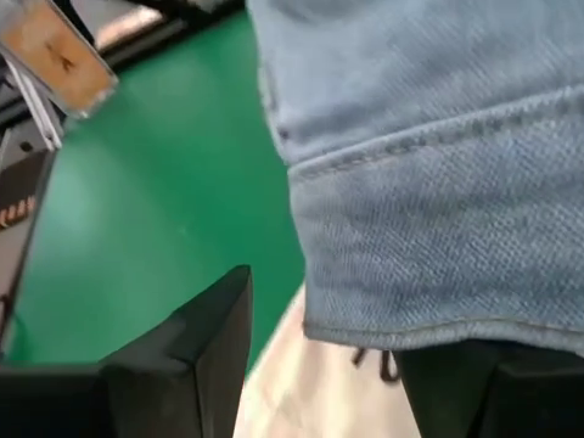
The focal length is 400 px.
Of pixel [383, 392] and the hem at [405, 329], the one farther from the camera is pixel [383, 392].
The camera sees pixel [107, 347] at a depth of 30.0 centimetres.
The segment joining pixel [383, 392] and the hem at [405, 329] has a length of 14.8 centimetres.
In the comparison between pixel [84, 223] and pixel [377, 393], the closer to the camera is pixel [377, 393].
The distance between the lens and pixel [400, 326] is 8.3 centimetres.
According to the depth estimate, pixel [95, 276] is 34.8 centimetres from the camera.
